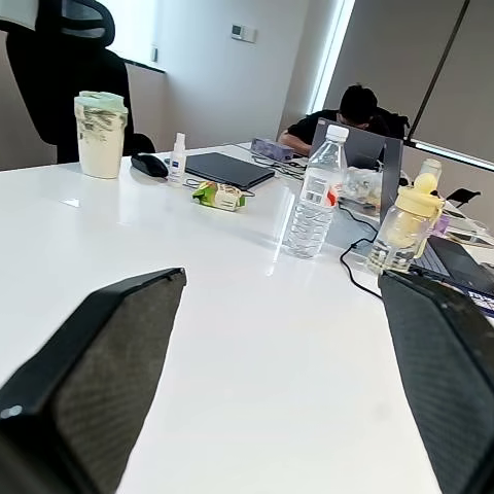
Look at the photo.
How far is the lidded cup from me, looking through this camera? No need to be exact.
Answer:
66 cm
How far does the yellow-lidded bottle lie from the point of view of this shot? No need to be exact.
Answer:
61 cm
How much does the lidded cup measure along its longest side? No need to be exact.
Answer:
17 cm
